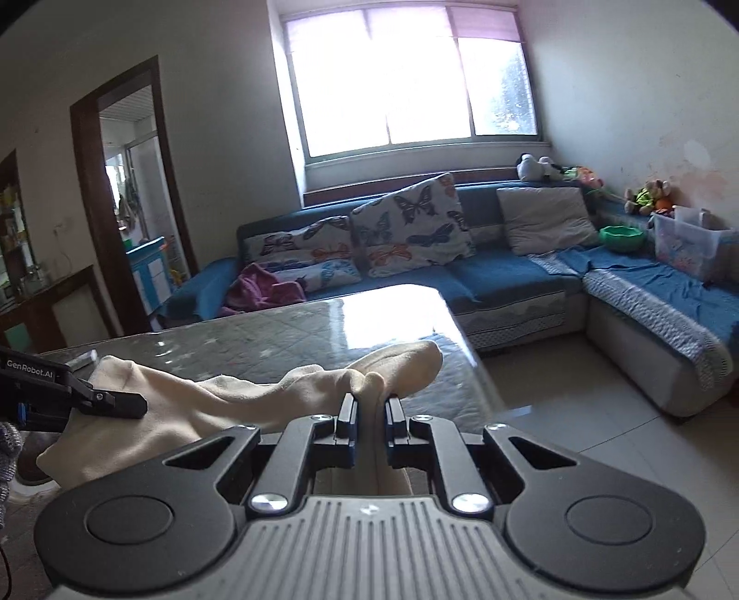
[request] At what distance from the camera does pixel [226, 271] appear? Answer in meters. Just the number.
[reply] 1.64
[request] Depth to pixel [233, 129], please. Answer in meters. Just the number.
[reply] 1.72
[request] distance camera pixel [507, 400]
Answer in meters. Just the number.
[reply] 1.21
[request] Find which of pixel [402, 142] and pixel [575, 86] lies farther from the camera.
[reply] pixel [402, 142]
